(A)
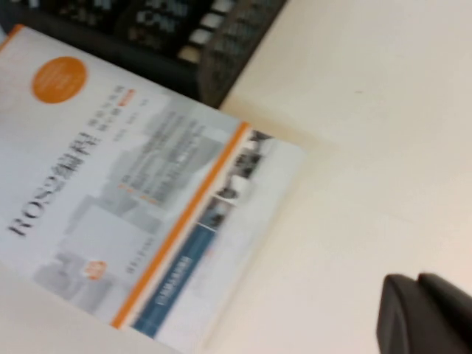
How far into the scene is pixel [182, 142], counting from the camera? Measured from the camera, pixel [182, 142] is 39.9 cm away.
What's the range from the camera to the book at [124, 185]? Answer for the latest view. The camera's distance to the book at [124, 185] comes out to 38.5 cm.
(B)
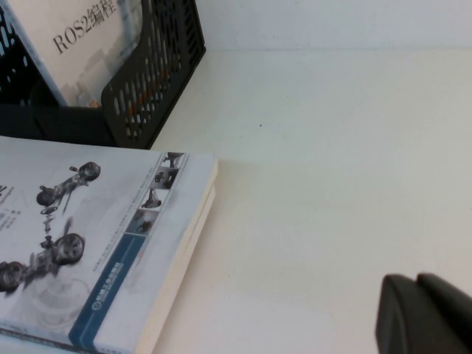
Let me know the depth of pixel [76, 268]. Pixel [76, 268] has a depth from the camera of 36.0 cm.
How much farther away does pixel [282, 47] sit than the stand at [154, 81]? The difference in camera distance, pixel [282, 47] minus the stand at [154, 81], is 10.2 cm.
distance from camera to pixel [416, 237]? Pixel [416, 237] has a depth from the camera of 38.8 cm.
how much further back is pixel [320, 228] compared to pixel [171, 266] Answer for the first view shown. The camera's distance to pixel [320, 228] is greater than its distance to pixel [171, 266] by 5.4 cm.
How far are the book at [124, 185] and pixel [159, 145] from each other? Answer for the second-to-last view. Going straight from the book at [124, 185] to pixel [159, 145] covers 4.7 cm.
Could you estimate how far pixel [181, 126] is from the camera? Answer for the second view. The range from the camera to pixel [181, 126] is 54.5 cm.
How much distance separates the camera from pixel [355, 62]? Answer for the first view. The z-distance from the camera to pixel [355, 62] is 48.1 cm.
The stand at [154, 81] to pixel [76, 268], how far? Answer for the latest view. A straight line from the stand at [154, 81] to pixel [76, 268] would be 25.5 cm long.
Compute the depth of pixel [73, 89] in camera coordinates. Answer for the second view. Looking through the camera, pixel [73, 89] is about 47.3 cm away.
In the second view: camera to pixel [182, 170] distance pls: The distance from the camera to pixel [182, 170] is 41.8 cm.
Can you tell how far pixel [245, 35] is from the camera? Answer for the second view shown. The z-distance from the camera to pixel [245, 35] is 63.2 cm.
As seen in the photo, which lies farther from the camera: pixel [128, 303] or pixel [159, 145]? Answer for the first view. Of pixel [128, 303] and pixel [159, 145], the one farther from the camera is pixel [159, 145].
